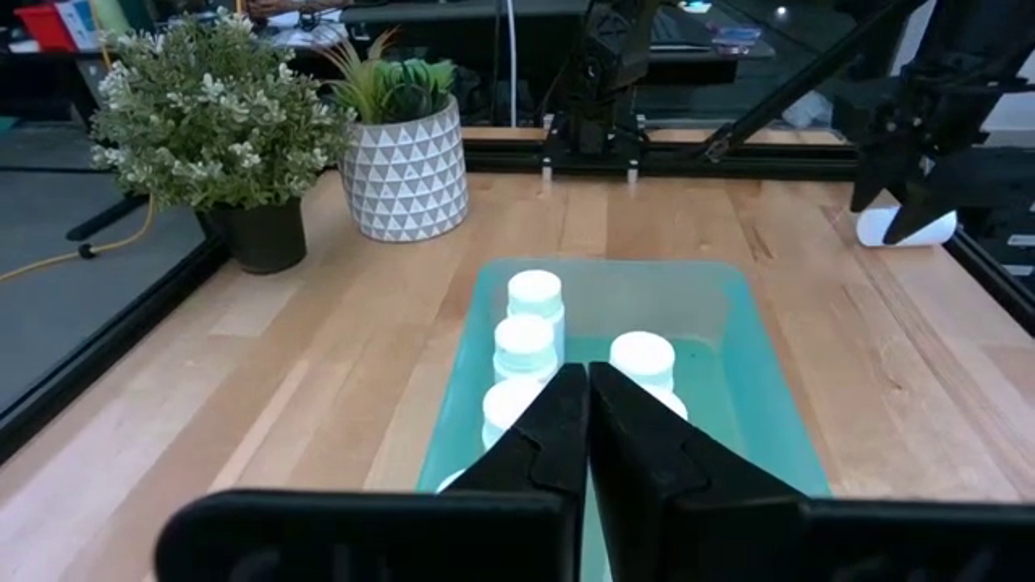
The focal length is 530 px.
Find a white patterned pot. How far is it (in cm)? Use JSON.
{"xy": [405, 172], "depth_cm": 51.0}
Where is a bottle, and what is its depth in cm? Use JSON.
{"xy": [526, 356], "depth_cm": 31.2}
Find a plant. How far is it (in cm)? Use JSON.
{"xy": [220, 130], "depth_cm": 39.2}
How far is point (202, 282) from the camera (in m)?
0.51
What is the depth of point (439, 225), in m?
0.56
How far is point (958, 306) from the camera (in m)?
0.44
